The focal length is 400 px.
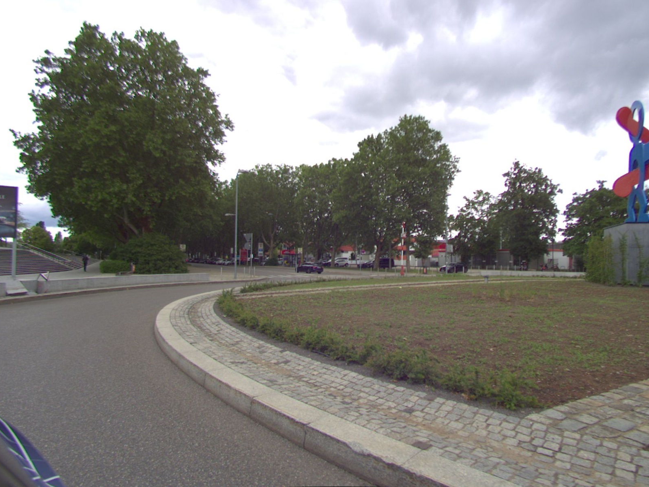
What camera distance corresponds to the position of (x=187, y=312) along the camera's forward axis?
1085cm

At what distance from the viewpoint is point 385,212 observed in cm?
5165

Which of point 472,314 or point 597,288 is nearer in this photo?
point 472,314

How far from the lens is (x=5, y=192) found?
97.8 ft

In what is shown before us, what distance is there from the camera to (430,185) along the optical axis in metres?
50.7

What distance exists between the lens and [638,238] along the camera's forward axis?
1431 cm

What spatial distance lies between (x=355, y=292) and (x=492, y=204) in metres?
59.4

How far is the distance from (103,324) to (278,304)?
173 inches

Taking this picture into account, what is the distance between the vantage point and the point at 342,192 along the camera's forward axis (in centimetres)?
6678

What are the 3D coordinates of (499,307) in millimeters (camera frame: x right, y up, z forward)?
(4222, -1494, 9598)

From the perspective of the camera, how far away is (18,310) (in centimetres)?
1359

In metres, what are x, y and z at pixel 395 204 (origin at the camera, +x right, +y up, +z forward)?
(9.31, 4.93, 52.37)

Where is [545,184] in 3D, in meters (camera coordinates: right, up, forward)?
(32.68, 8.55, 58.56)

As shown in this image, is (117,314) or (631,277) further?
(631,277)

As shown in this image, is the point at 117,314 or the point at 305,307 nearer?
the point at 305,307

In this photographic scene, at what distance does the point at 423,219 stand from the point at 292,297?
135ft

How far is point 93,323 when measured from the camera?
9.98 meters

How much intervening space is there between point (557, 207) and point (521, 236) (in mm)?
6386

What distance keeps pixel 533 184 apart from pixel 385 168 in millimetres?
24196

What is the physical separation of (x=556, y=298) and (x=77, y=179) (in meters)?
38.6

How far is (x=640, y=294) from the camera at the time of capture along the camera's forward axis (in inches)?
491

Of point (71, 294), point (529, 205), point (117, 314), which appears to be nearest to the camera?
point (117, 314)

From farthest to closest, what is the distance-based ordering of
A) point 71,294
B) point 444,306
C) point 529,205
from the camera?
point 529,205
point 71,294
point 444,306
